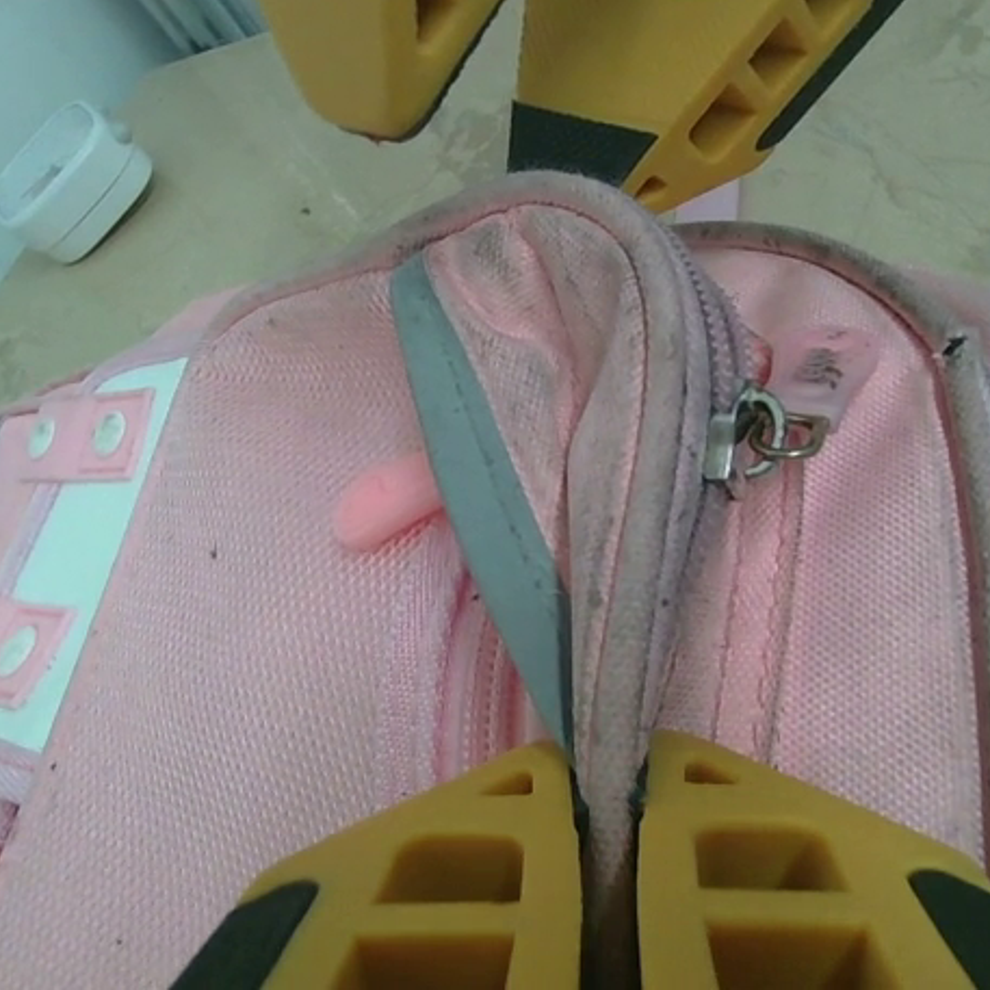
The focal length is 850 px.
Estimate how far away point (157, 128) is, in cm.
58.7
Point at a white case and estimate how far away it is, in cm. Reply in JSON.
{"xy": [72, 178], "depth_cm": 49.3}
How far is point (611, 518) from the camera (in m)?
0.10
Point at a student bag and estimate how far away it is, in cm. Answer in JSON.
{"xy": [241, 668], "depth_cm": 13.9}
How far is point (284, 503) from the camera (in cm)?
14.8
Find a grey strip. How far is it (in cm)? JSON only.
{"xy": [482, 503], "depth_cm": 11.1}
